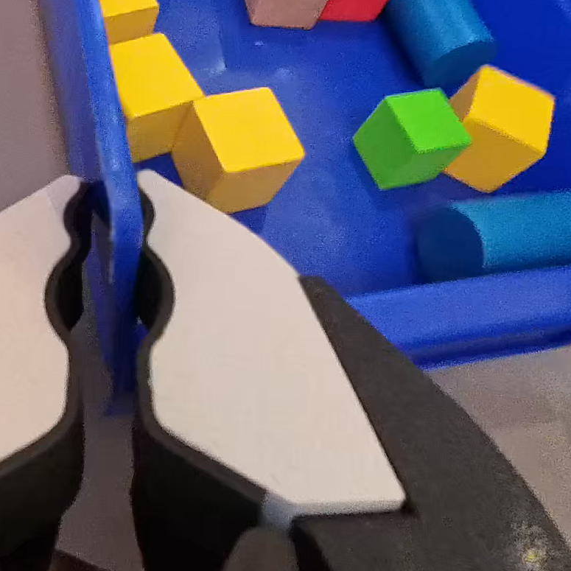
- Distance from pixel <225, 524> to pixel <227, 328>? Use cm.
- ~2.6cm
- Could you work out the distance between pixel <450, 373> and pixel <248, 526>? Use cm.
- ~16.8cm
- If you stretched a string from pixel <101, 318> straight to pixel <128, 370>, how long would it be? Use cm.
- ~2.4cm
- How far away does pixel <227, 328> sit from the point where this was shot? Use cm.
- ~8.7cm
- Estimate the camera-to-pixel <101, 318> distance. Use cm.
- ~15.0cm
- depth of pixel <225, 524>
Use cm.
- ~7.1cm
